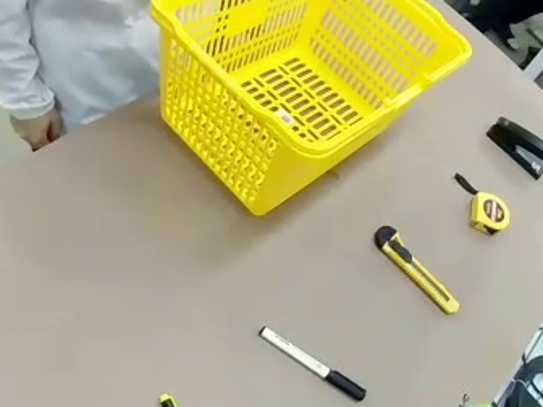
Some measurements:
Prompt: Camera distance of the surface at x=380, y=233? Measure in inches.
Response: 29.4in

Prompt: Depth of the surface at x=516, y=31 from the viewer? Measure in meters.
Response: 2.911m

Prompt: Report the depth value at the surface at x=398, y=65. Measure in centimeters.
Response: 79.7cm

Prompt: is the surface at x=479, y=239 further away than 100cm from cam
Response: No

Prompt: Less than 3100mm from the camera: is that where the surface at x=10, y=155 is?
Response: Yes

